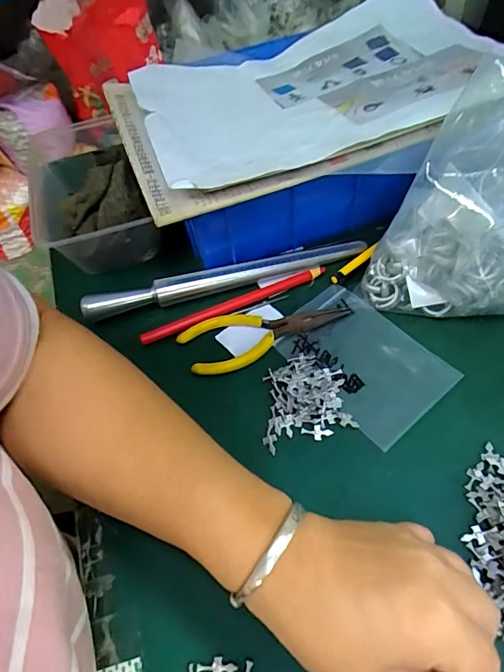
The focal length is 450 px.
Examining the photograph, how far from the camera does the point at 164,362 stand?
0.352m

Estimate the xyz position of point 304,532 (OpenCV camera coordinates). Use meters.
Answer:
(0.025, 0.092, 0.210)

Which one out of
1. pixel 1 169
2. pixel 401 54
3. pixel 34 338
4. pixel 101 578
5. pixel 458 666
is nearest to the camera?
pixel 458 666

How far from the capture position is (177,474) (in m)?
0.222

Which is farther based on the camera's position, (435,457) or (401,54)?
(401,54)

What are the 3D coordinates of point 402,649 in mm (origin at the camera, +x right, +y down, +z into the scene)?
(61, 127, 181)

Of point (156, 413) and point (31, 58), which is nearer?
point (156, 413)

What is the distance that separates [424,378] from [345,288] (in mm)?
97

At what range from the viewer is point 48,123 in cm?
174.1

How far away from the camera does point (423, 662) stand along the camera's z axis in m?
0.180

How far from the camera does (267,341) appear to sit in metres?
0.342

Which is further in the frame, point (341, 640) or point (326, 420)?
point (326, 420)

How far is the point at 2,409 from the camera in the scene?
9.08 inches

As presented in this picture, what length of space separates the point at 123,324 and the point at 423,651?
29.3 cm

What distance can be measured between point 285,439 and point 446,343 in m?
0.143

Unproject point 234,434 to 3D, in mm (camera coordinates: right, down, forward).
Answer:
(-12, 69, 313)

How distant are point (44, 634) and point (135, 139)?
0.327 m

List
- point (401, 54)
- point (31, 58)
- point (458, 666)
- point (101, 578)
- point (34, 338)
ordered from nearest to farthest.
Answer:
point (458, 666) < point (34, 338) < point (101, 578) < point (401, 54) < point (31, 58)

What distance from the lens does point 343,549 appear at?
0.675 feet

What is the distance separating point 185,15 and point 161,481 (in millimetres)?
1946

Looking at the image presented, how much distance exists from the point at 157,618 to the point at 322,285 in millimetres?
261

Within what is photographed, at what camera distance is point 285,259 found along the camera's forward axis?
38.0 centimetres

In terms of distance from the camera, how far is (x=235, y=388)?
33.3 cm
